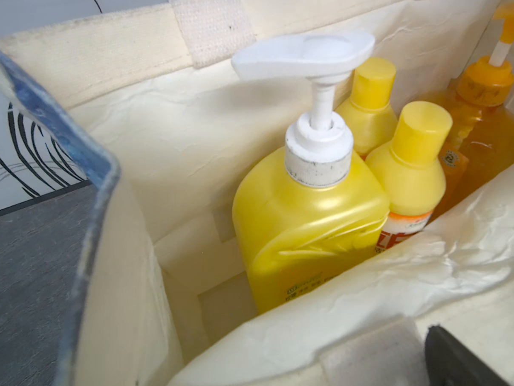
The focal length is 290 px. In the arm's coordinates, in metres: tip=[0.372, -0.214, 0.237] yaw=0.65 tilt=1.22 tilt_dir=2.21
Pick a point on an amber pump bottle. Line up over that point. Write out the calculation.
Amber pump bottle: at (476, 129)
Spot straight below the gripper: (293, 342)
Gap right in the image ≈ 0.156 m
Gap up in the image ≈ 0.162 m
Image right, in the arm's axes = (cos(yaw), sin(yaw)) = (cos(0.65), sin(0.65)) = (0.796, 0.605)
Image up, in the arm's axes = (-sin(yaw), cos(yaw)) = (-0.605, 0.796)
Move = gap right × image right + gap up × image up = 0.156 × (0.796, 0.605) + 0.162 × (-0.605, 0.796) = (0.026, 0.223) m
Goal = tip + move = (0.372, -0.214) + (0.026, 0.223) = (0.398, 0.009) m
Distance to move = √(0.026² + 0.223²) = 0.225 m
Lined up before moving (within 0.02 m)? 0.225 ≥ 0.02, so no
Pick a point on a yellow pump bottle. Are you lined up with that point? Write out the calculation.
Yellow pump bottle: at (308, 219)
Spot straight below the gripper: (293, 342)
Gap right in the image ≈ 0.009 m
Gap up in the image ≈ 0.058 m
Image right, in the arm's axes = (cos(yaw), sin(yaw)) = (cos(0.65), sin(0.65)) = (0.796, 0.605)
Image up, in the arm's axes = (-sin(yaw), cos(yaw)) = (-0.605, 0.796)
Move = gap right × image right + gap up × image up = 0.009 × (0.796, 0.605) + 0.058 × (-0.605, 0.796) = (-0.028, 0.052) m
Goal = tip + move = (0.372, -0.214) + (-0.028, 0.052) = (0.344, -0.162) m
Distance to move = √((-0.028)² + 0.052²) = 0.059 m
Lined up (within 0.02 m)? 0.059 ≥ 0.02, so no
